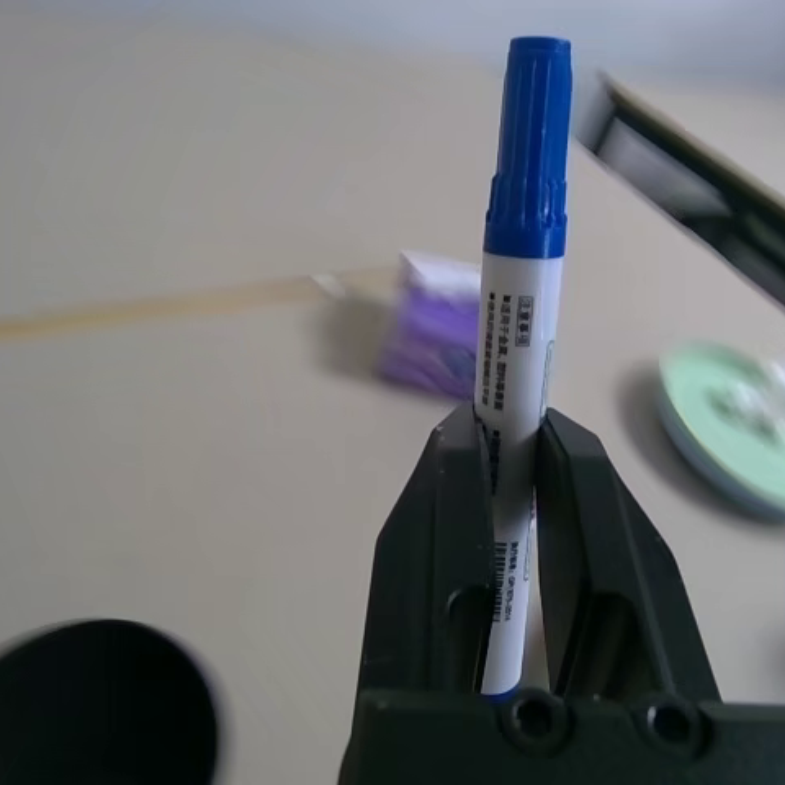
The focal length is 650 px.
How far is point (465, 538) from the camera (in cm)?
8.8
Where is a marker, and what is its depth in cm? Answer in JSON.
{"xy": [524, 246], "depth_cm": 11.0}
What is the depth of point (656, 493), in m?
0.47
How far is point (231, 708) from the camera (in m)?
0.30
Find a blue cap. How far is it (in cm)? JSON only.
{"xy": [527, 192], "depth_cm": 10.8}
